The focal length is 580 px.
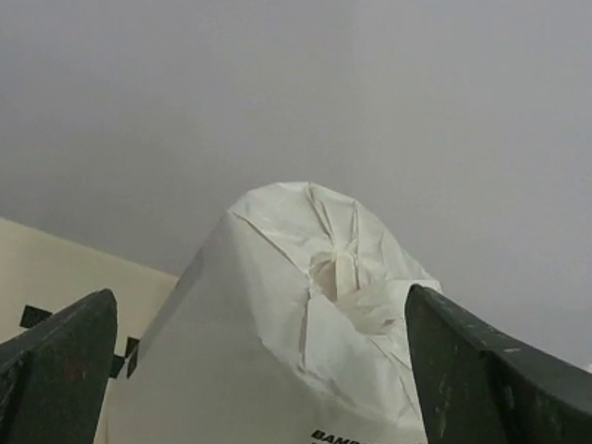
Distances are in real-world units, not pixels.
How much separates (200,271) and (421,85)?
267 millimetres

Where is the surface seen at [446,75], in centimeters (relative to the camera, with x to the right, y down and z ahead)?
(10.4, -10.1, 40.4)

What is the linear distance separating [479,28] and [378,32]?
67 mm

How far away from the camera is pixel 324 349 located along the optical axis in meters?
0.17

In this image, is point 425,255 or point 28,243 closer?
point 28,243

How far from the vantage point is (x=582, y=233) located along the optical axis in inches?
19.32

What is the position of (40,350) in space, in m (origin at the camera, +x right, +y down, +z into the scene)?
(-0.045, 0.023, 0.098)

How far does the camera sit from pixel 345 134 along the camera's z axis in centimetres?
42.5

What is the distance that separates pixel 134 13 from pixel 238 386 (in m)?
0.28

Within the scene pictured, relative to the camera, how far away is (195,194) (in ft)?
1.47

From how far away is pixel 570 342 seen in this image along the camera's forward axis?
1.868 ft

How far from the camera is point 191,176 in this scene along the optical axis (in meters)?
0.44

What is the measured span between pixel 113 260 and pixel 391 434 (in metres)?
0.18

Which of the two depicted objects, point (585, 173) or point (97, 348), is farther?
point (585, 173)

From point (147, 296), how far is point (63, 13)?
20.0cm

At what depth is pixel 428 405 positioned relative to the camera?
13.0cm

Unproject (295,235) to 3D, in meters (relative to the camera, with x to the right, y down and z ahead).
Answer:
(-0.001, 0.005, 0.207)

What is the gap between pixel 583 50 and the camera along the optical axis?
399 mm

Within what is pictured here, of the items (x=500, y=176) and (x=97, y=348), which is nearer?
(x=97, y=348)

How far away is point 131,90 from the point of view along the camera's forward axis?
39.7cm

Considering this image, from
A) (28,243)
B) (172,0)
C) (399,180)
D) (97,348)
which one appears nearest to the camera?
(97,348)

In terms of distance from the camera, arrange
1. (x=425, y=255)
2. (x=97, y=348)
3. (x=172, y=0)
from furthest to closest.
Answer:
1. (x=425, y=255)
2. (x=172, y=0)
3. (x=97, y=348)

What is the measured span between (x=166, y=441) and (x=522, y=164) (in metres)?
0.36
